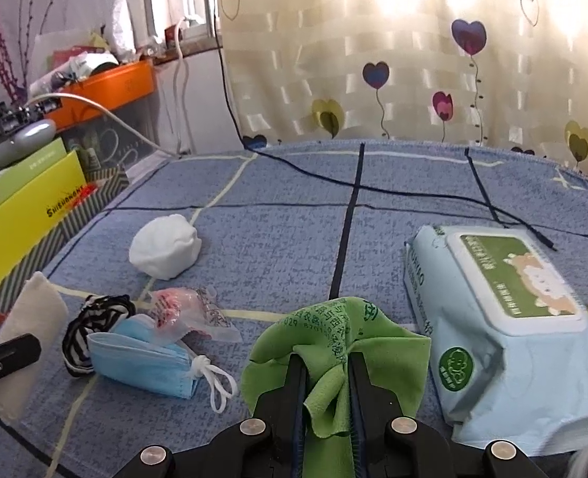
Prompt: How far into the scene is the surface at <431, 406>, counting from the camera?
Response: 0.152 meters.

Prompt: Estimate the camera's range to the white cotton ball located at <166, 246>.
Response: 0.256 meters.

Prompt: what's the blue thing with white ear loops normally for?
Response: Covering the nose and mouth

Prompt: How far does the surface at <361, 226> sit from the crumpled green cloth located at <340, 343>?
Response: 0.214 meters.

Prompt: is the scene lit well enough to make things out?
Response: Yes, it's well lit, with bright light coming through the curtain at the back.

Prompt: Let me check the distance from the white cotton ball located at <166, 246> to the black-and-white striped scrunchie located at <85, 333>.
Response: 0.098 meters.

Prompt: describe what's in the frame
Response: A black gripper holds a green cloth over a blue surface with a blue face mask, a crumpled white item, a clear plastic wrapper and a pack of wipes, with a heart-patterned curtain behind.

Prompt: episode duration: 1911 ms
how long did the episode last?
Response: 1911 ms

